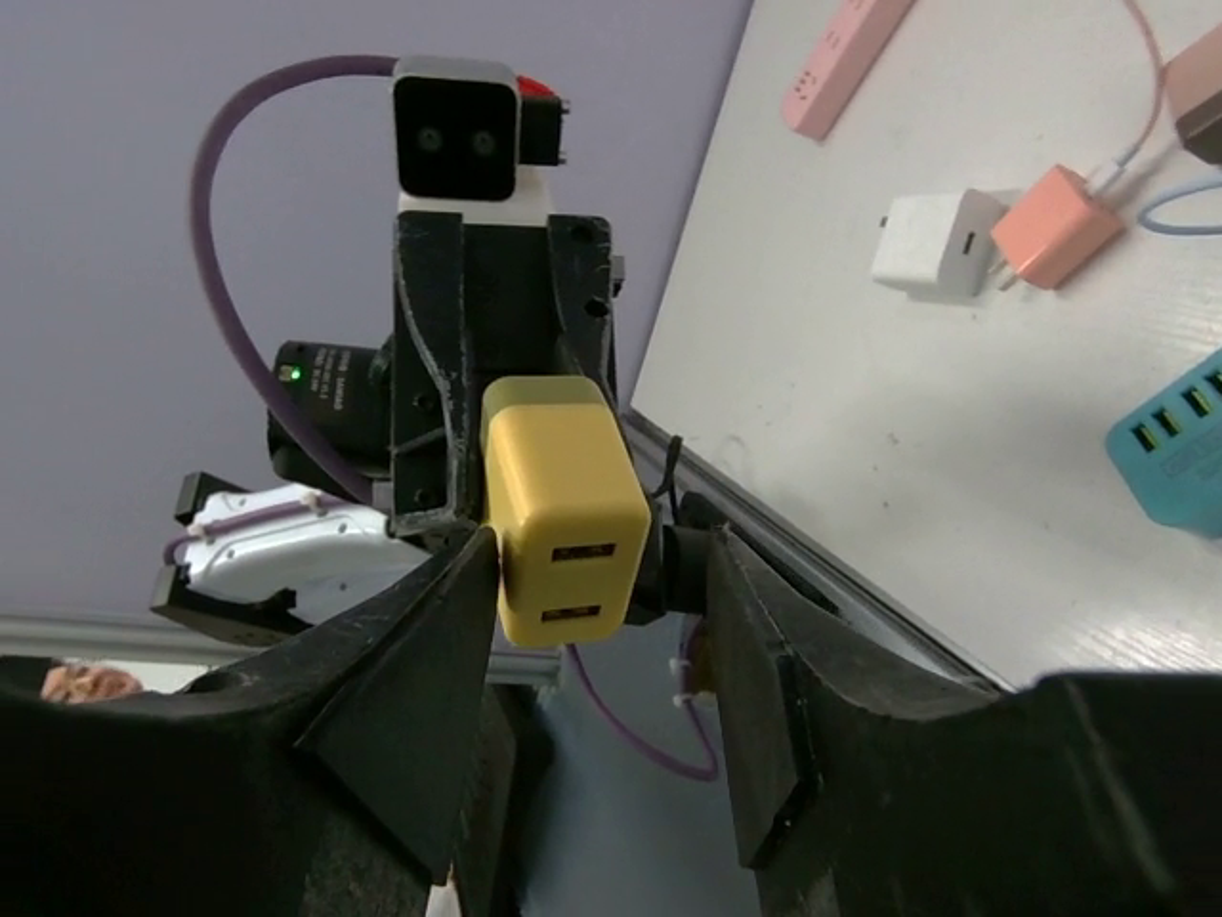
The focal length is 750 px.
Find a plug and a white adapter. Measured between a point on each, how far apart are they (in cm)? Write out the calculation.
Plug: at (564, 501), depth ≈ 13.5 cm
White adapter: at (938, 239), depth ≈ 41.0 cm
Offset across the image ≈ 22.2 cm
Depth offset = 41.0 - 13.5 = 27.5 cm
Total distance = sqrt(offset across the image^2 + depth offset^2) = sqrt(22.2^2 + 27.5^2) = 35.3 cm
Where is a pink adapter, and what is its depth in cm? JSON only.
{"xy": [1066, 224], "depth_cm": 34.4}
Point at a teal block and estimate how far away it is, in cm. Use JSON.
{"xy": [1175, 444], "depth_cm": 28.0}
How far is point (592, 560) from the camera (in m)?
0.142
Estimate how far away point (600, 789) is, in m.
0.707
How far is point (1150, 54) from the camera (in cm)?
34.9
